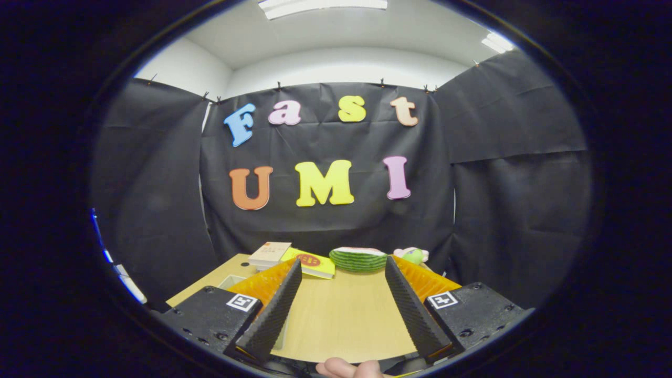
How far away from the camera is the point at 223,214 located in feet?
3.349

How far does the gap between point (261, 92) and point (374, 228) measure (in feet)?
4.813

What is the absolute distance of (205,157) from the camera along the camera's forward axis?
98.1cm

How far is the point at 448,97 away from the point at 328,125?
3.131ft

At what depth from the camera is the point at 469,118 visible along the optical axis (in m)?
0.777

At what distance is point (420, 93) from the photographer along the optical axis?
3.445ft

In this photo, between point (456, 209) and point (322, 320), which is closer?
point (322, 320)

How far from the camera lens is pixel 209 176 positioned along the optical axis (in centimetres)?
99.5

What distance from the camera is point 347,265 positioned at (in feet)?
2.565

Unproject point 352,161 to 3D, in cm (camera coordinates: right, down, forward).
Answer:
(6.3, -25.2, 108.2)

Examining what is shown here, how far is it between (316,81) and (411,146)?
98.3 centimetres

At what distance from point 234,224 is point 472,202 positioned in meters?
1.630

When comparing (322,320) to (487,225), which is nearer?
(322,320)

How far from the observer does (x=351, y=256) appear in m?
0.774

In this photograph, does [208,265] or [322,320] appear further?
[208,265]

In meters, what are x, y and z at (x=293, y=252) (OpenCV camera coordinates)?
(-0.261, 0.350, 0.858)

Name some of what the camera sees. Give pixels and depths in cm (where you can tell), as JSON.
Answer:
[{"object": "green striped watermelon slice toy", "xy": [359, 258], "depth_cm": 75.8}, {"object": "clear storage box", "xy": [231, 281]}, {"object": "black cloth wall", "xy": [325, 220], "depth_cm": 108.2}, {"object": "light wooden table", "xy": [341, 320], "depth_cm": 42.4}, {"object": "beige book", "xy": [269, 253], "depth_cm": 80.5}, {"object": "yellow book", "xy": [313, 263], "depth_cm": 78.5}]

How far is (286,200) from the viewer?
1070 millimetres
